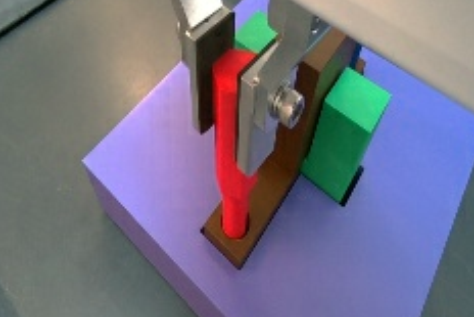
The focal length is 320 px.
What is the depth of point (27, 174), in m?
0.30
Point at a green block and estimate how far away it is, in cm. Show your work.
Pixel: (354, 109)
Edges: (319, 123), (367, 145)
Size in the image = sqrt((367 - 319)^2 + (145 - 123)^2) = 53 px
Real size ≈ 3.0 cm
Depth = focal length * real size / size in the image = 320 * 3.0 / 53 = 18.1 cm
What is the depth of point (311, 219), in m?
0.22
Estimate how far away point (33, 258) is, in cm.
26.4
